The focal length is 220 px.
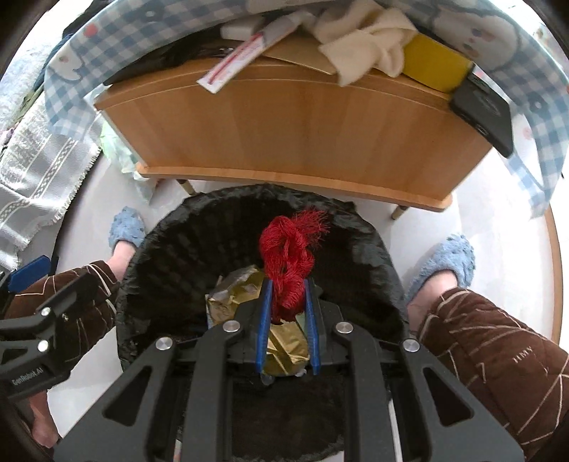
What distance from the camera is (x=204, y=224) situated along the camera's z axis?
21.8 cm

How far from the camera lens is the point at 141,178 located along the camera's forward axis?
46.5cm

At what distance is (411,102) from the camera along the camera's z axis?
163 millimetres

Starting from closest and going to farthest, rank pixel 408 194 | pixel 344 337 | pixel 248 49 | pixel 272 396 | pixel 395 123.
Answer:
1. pixel 344 337
2. pixel 248 49
3. pixel 395 123
4. pixel 272 396
5. pixel 408 194

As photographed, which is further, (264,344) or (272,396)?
(272,396)

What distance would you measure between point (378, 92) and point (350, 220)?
5.00 inches

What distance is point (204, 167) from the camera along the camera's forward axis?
0.335 m

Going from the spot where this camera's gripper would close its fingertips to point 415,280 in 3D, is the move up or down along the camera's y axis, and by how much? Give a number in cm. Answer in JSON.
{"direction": "down", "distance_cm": 6.3}

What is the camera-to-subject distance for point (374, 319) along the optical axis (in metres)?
0.183

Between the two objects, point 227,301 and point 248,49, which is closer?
point 248,49

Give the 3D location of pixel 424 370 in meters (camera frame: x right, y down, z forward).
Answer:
(0.042, 0.043, 0.048)

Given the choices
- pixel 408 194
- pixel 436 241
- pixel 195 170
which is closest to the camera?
pixel 408 194

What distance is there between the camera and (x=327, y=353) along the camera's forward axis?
6.4cm

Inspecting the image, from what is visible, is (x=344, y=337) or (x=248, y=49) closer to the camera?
(x=344, y=337)

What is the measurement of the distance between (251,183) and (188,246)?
0.501ft

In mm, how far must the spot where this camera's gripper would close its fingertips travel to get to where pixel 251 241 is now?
147

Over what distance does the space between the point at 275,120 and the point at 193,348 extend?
0.766ft

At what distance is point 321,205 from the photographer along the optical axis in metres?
0.191

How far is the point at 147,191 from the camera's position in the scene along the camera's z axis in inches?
19.38

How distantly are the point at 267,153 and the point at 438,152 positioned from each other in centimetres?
22.5

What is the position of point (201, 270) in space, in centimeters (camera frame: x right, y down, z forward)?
(-11.7, 5.2, 27.2)

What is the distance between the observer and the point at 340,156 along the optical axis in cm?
26.7

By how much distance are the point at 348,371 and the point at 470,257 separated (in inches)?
19.88

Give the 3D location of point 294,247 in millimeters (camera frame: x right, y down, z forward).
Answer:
(3, 10, 141)

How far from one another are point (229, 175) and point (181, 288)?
0.611ft

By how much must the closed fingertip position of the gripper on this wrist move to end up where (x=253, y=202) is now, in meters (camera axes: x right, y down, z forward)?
(-0.036, -0.064, 0.077)

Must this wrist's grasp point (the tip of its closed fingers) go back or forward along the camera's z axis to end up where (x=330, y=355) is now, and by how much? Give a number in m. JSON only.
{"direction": "back", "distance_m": 0.066}
